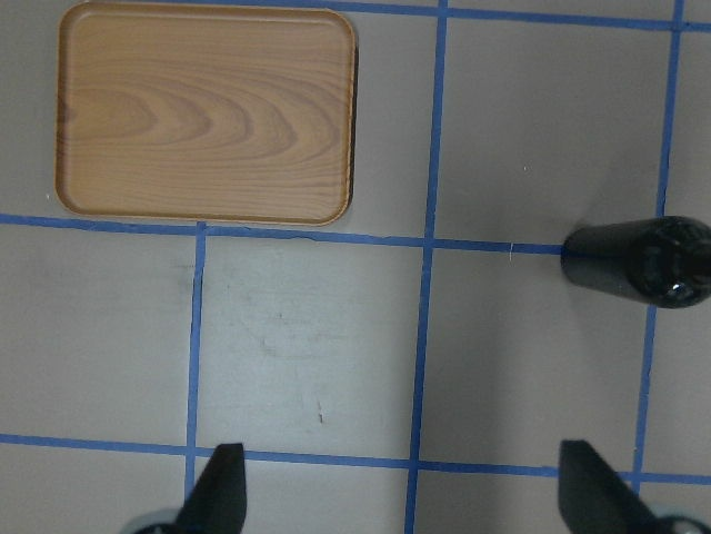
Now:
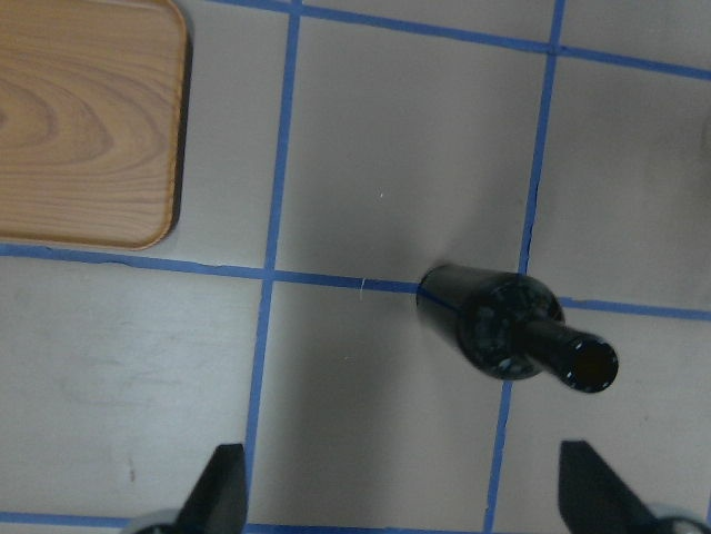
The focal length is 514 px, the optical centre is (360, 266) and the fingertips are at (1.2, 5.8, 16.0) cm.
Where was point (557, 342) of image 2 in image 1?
out of view
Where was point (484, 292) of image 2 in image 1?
[647, 234]
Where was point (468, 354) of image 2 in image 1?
[638, 287]
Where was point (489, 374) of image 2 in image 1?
[657, 303]
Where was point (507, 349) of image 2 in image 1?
[681, 276]
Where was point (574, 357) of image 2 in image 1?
out of view
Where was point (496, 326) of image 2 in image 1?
[667, 259]
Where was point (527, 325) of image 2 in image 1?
[695, 254]
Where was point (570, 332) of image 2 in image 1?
out of view
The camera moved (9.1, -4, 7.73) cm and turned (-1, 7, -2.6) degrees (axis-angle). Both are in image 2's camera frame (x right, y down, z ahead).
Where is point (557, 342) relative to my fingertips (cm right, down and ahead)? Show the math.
In image 1: out of view, so can't triangulate
Depth ≈ 26.1 cm
Right of the camera = (x − centre x) × depth ÷ focal length = (557 − 360) × 26.1 ÷ 514 = 10.0 cm
Down from the camera = (y − centre y) × depth ÷ focal length = (342 − 266) × 26.1 ÷ 514 = 3.9 cm
From the fingertips = (right, down, depth) − fingertips = (10.0, 3.9, 26.1) − (1.2, 5.8, 16.0) = (8.8, -1.9, 10.1) cm
Between the fingers? no
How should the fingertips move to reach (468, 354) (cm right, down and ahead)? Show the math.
In image 1: (638, 287)
Lens distortion: small
Corrected for the turn = (638, 287) rotated by (1, -7, 2.6) degrees = (560, 288)
Parallax in x = 560 − 468 = 92 px
Pixels from centre = 560 − 360 = 200 px
Depth = (focal length × move right − pixels from centre × move ahead) ÷ parallax = (514 × 9.1 − 200 × 7.73) ÷ 92 = (4677.4 − 1546) ÷ 92 = 3131.4 ÷ 92 = 34.0 cm
Right of the camera = (x − centre x) × depth ÷ focal length = (468 − 360) × 34.0 ÷ 514 = 7.1 cm
Down from the camera = (y − centre y) × depth ÷ focal length = (354 − 266) × 34.0 ÷ 514 = 5.8 cm
From the fingertips = (right, down, depth) − fingertips = (7.1, 5.8, 34.0) − (1.2, 5.8, 16.0) = (5.9, 0.0, 18.0) cm
Between the fingers? no
